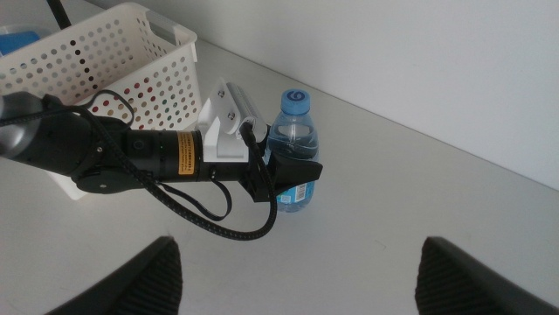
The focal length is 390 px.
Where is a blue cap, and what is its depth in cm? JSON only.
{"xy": [295, 97], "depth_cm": 44.2}
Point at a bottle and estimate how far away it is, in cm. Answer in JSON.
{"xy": [292, 136], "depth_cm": 45.5}
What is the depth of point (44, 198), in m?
0.580
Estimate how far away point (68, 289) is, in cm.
48.3
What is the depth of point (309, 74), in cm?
70.4
